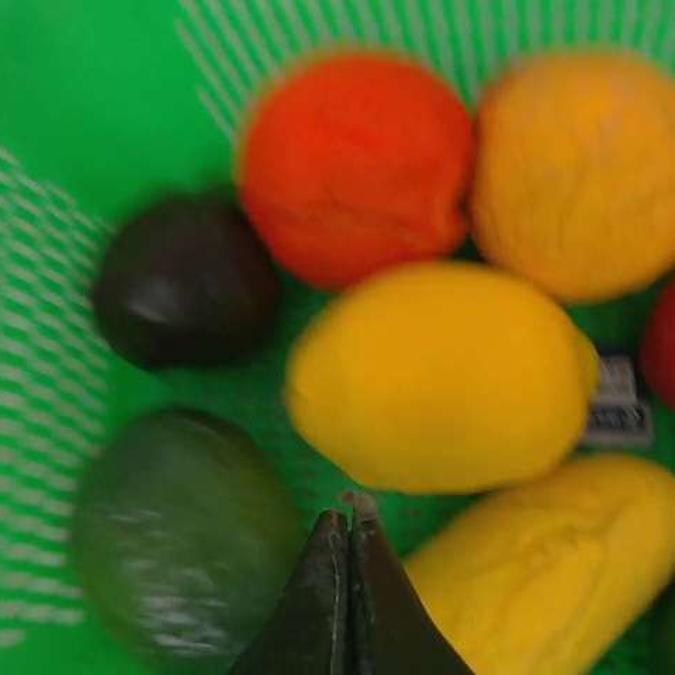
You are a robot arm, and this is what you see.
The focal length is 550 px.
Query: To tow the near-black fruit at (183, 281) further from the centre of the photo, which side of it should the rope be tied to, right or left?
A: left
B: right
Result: A
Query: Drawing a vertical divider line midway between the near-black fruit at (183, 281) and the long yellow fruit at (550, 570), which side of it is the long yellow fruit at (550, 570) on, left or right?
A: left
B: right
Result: B
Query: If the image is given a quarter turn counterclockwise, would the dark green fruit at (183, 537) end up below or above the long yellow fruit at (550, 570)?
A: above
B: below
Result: B
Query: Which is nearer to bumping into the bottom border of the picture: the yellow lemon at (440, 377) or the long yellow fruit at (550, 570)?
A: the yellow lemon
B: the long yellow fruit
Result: B
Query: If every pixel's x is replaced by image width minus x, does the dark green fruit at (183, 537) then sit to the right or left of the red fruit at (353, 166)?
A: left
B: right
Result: B
